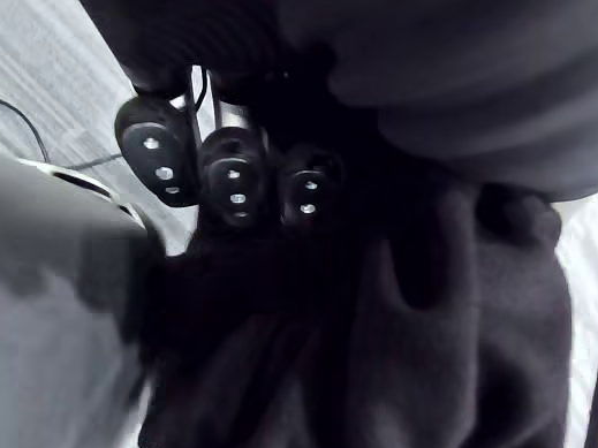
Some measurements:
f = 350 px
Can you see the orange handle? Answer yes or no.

no

